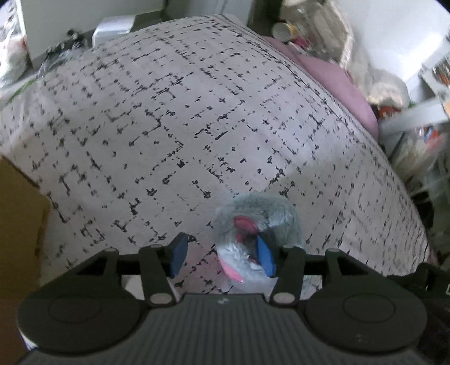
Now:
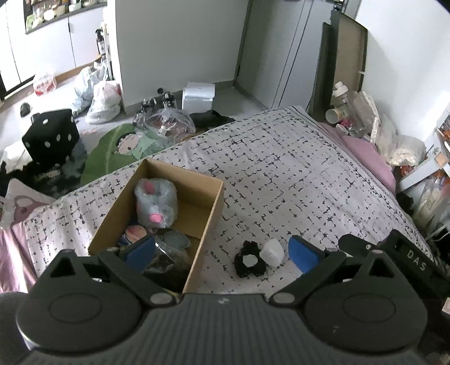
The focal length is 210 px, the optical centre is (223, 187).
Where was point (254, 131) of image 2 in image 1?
[143, 44]
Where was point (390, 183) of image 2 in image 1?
[372, 126]
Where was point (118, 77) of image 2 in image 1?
[23, 27]
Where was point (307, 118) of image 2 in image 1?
[242, 27]
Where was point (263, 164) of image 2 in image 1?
[148, 95]
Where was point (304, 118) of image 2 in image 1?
[237, 26]
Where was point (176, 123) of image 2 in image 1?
hidden
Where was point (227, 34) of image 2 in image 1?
out of view
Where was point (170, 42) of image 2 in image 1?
out of view
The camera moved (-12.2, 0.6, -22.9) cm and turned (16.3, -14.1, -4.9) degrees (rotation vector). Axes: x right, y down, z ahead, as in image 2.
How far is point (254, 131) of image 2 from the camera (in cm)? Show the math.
Match in image 1: (143, 44)
Lens distortion: too large to triangulate
Depth ≈ 55.5 cm
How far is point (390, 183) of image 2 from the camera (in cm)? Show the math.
Match in image 1: (372, 126)
Lens distortion: too large to triangulate
Depth ≈ 52.4 cm
